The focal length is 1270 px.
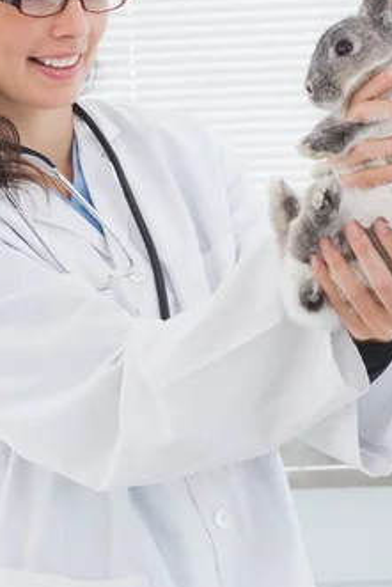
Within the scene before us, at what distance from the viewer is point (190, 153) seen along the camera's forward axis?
171 cm

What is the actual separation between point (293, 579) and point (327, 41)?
69 centimetres

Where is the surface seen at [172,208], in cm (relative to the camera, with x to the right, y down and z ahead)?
(-3, -11, 163)

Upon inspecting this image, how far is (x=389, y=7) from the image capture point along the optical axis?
114 cm

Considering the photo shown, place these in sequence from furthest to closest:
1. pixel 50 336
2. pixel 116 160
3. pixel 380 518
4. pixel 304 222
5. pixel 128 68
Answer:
pixel 128 68 → pixel 380 518 → pixel 116 160 → pixel 50 336 → pixel 304 222

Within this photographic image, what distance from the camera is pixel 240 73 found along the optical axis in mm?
3117

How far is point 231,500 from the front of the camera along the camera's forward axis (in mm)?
1511

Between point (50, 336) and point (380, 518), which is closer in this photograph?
point (50, 336)

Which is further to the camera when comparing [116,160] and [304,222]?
[116,160]

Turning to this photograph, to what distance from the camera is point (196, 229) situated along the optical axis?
64.4 inches

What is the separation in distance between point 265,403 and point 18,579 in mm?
419

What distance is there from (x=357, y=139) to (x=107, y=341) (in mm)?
367

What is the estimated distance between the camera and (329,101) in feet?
3.76

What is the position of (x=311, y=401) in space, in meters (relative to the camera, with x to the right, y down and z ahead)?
(0.11, 0.10, 1.20)

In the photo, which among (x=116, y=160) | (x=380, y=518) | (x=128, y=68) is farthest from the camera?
(x=128, y=68)

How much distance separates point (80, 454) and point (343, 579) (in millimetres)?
1308

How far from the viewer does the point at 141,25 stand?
10.2 ft

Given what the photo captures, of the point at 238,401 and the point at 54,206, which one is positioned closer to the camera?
the point at 238,401

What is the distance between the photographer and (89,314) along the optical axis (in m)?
1.32

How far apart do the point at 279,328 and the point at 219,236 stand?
0.47m

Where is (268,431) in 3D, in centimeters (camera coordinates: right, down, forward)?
(7, 14, 125)

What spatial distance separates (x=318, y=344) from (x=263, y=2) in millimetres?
2048

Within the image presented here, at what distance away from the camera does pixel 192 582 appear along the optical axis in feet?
4.89
